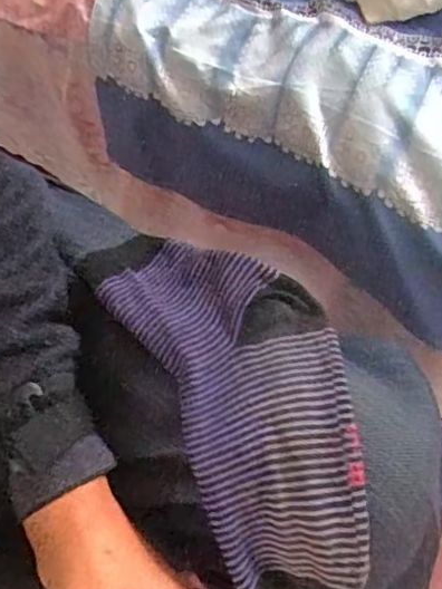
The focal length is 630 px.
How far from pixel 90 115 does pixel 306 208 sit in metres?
0.290

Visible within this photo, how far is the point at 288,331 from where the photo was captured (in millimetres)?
339

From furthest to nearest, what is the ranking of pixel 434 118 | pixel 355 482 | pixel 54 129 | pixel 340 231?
1. pixel 54 129
2. pixel 340 231
3. pixel 434 118
4. pixel 355 482

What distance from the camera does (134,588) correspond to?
0.295 metres

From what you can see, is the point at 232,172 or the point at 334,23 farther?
the point at 232,172

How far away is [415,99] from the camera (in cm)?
56.7

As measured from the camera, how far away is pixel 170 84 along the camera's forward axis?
2.084 ft

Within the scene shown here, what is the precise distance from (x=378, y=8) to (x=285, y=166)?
0.177 meters

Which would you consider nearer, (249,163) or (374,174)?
(374,174)

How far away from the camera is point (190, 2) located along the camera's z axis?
63.4cm

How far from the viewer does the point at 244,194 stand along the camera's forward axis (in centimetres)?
67.8

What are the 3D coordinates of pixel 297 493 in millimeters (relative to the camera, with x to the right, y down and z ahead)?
(36, 94, 302)

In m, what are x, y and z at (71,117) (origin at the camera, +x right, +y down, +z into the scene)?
(-0.186, -0.221, 0.784)

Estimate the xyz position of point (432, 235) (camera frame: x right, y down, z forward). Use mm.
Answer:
(194, -54, 569)

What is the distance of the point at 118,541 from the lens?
303 mm

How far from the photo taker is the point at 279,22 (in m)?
0.613

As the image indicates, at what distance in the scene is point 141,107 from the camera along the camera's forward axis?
2.221 ft

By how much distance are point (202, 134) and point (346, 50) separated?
0.168 metres

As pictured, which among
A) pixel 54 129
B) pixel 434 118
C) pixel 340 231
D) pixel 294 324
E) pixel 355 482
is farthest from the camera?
pixel 54 129

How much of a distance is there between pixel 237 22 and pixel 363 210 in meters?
0.229

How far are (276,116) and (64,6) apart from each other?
0.856 ft

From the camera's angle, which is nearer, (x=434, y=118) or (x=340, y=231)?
(x=434, y=118)

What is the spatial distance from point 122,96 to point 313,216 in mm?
249
